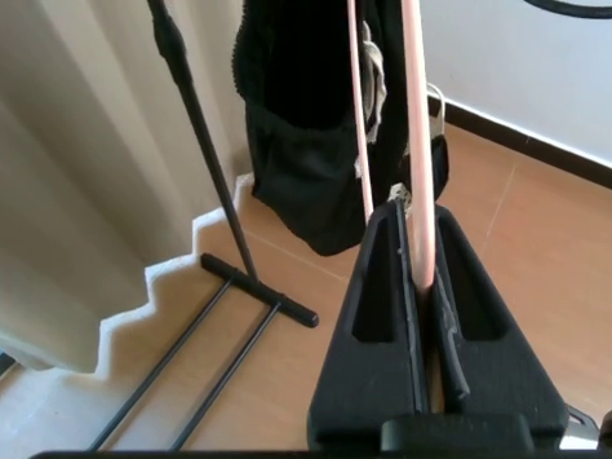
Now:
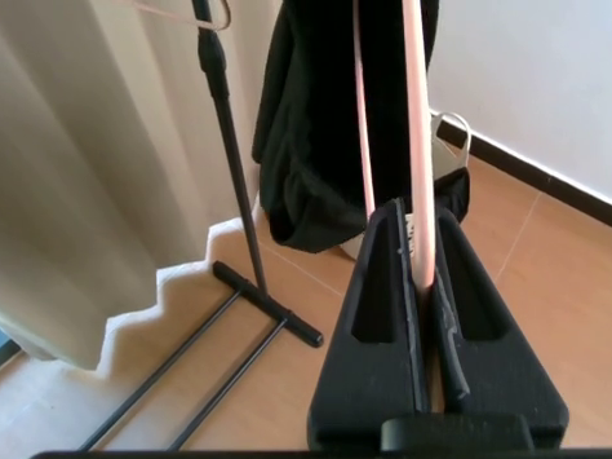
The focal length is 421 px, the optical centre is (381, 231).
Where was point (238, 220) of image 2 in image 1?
[220, 210]
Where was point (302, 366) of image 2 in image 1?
[300, 346]
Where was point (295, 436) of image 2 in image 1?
[299, 414]
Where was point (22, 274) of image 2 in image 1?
[6, 284]
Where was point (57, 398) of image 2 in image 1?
[60, 404]
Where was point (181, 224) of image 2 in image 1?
[163, 219]
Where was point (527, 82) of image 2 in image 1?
[496, 43]
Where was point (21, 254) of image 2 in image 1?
[2, 263]
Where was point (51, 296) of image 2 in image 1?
[39, 303]
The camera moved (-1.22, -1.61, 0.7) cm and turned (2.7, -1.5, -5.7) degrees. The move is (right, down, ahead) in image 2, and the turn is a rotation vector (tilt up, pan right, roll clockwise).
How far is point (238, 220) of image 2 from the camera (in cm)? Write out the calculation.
In image 1: (220, 210)
Lens distortion: small
Without the rotation = (220, 210) rotated by (-2.7, 1.5, 5.7) degrees = (235, 215)
Parallax in y = 215 - 220 = -5 px, too small to triangulate
Depth ≈ 136.6 cm
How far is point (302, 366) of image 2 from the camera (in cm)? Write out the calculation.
In image 1: (300, 346)
Lens distortion: small
Without the rotation = (300, 346) rotated by (-2.7, 1.5, 5.7) degrees = (298, 359)
Parallax in y = 359 - 366 = -7 px, too small to triangulate
Depth ≈ 110.9 cm
